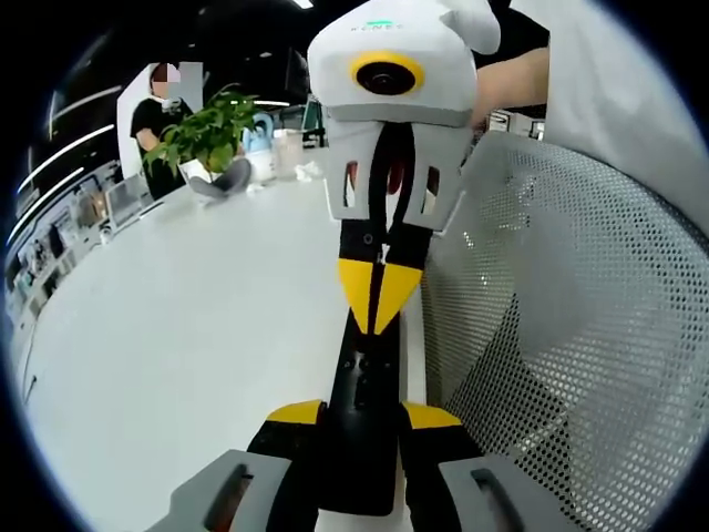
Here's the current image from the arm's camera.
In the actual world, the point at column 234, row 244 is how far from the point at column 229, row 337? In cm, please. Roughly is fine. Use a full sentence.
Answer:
The distance separating the point at column 234, row 244 and the point at column 229, row 337 is roughly 18 cm.
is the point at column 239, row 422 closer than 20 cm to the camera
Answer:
yes
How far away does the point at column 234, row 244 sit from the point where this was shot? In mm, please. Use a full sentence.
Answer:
The distance between the lens and the point at column 234, row 244 is 288 mm.
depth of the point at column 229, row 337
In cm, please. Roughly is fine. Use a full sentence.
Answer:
From where the picture was taken, the point at column 229, row 337 is about 17 cm away.
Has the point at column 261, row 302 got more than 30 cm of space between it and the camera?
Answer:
no
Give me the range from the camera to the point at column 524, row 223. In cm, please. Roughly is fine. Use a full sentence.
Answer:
Seen from the camera, the point at column 524, row 223 lies at a depth of 16 cm.
